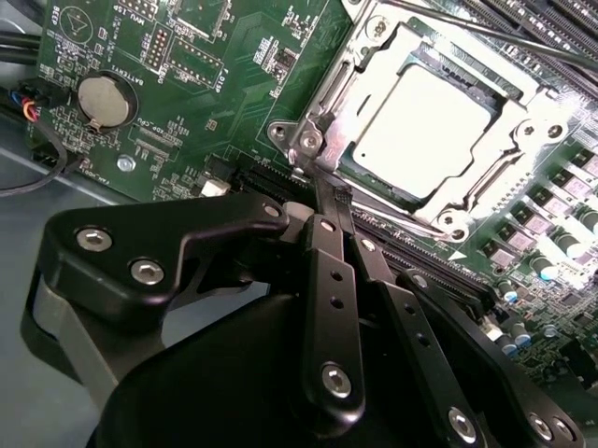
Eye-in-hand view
Which lies at the greater depth: the point at (234, 397) or the green motherboard at (187, 84)? Return JSON.
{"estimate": "green motherboard at (187, 84)"}
Which lies at the greater depth: the point at (39, 325) or the point at (94, 50)? Return JSON.
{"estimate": "point at (94, 50)"}
300 mm — is the cpu cover at (486, 182) closer than that to the camera? Return JSON.
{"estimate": true}
Camera-to-point at (104, 171) range (mm)? Return JSON.
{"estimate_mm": 166}
How far from the green motherboard at (187, 84) is the cpu cover at (486, 182) (mm)? Return JSON.
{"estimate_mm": 128}
